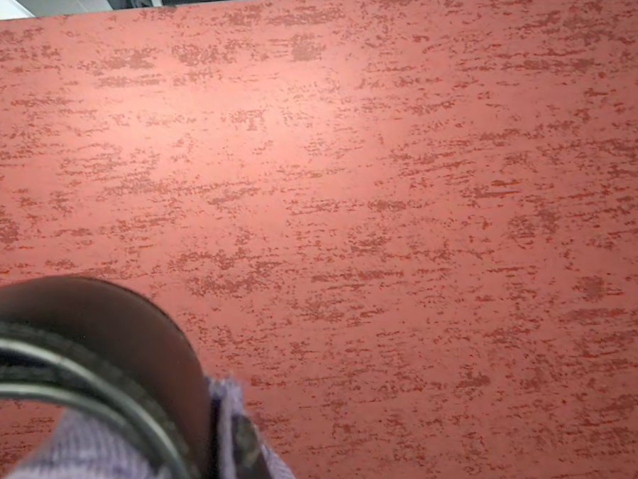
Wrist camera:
is point (544, 98) further away than 90 centimetres from cam
=> No.
is point (243, 194) further away than 40 centimetres from cam
=> Yes.
is point (622, 60) further away than 36 centimetres from cam
=> Yes.
is point (446, 39) further away than 82 centimetres from cam
=> No.
is point (358, 12) further away than 20 centimetres from cam
=> Yes.
is point (262, 176) further away than 100 centimetres from cam
=> No.
